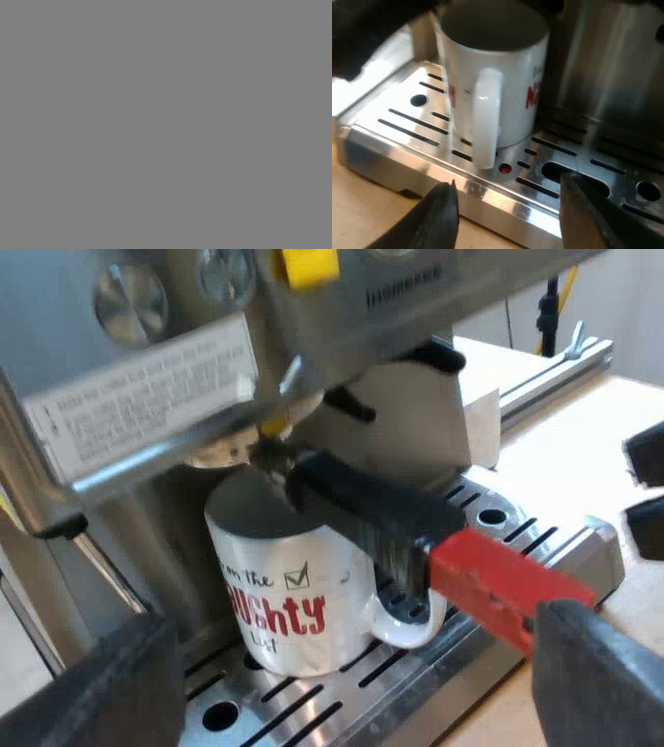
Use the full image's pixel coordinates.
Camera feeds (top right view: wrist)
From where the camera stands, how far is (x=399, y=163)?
0.276m

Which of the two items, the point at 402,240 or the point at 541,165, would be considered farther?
the point at 541,165

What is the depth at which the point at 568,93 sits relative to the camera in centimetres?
31.1

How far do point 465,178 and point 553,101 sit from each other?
123mm

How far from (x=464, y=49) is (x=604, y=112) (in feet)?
0.516

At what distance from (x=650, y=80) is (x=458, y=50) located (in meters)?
0.160

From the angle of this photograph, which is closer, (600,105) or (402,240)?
(402,240)

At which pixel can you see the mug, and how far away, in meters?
[503, 77], 0.232 meters

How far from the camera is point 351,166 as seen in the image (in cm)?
31.0

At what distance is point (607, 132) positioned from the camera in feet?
1.002

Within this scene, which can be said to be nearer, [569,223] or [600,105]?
[569,223]

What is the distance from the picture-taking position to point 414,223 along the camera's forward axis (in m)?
0.086

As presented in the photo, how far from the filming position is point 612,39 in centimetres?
25.8

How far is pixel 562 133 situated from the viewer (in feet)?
1.007

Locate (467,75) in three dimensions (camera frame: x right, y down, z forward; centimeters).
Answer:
(-2.6, -4.0, 23.1)

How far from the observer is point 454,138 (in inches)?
11.48

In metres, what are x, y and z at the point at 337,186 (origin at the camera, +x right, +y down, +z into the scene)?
(-0.162, 0.056, 0.315)

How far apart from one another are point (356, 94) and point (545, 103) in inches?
7.78
